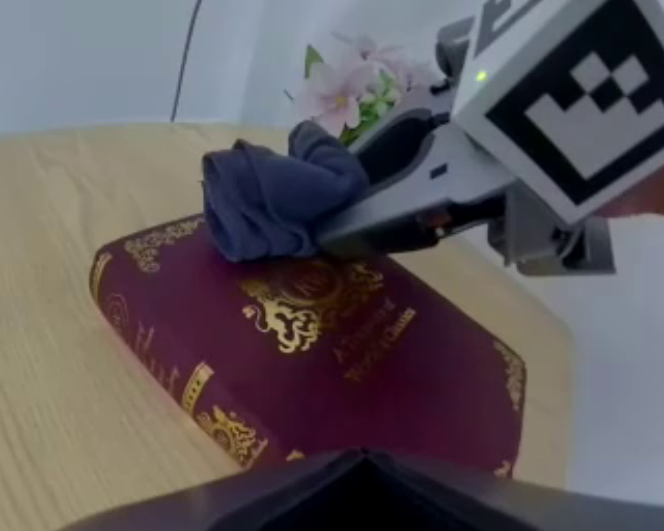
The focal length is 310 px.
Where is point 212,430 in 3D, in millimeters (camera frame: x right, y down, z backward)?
(-49, 65, -113)

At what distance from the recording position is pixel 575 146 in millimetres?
74

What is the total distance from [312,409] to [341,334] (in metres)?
0.044

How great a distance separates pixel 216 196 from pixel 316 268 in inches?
2.70

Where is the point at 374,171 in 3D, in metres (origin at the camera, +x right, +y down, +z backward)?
(0.027, -0.061, -0.198)

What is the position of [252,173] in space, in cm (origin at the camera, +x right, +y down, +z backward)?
(-3.9, -4.5, -15.0)

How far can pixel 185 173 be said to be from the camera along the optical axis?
1.047 ft

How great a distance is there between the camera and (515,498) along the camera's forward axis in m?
0.053

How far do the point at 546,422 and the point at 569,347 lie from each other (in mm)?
180

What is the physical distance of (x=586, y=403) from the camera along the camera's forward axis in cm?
36.7

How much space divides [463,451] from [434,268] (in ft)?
0.842

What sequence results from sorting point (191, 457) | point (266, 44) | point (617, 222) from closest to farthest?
point (191, 457) → point (617, 222) → point (266, 44)

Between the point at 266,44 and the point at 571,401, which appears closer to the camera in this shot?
the point at 571,401

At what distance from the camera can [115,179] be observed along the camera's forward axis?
0.877ft

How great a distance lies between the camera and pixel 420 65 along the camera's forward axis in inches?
10.53

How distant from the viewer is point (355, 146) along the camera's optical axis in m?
0.202

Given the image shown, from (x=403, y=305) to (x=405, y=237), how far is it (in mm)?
55

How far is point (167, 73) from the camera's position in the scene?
490mm

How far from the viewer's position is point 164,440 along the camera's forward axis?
4.93 inches

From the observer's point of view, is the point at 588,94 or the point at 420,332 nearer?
the point at 588,94

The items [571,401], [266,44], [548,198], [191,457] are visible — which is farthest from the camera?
[266,44]

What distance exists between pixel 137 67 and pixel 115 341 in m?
0.521

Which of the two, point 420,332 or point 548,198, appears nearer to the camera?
point 548,198
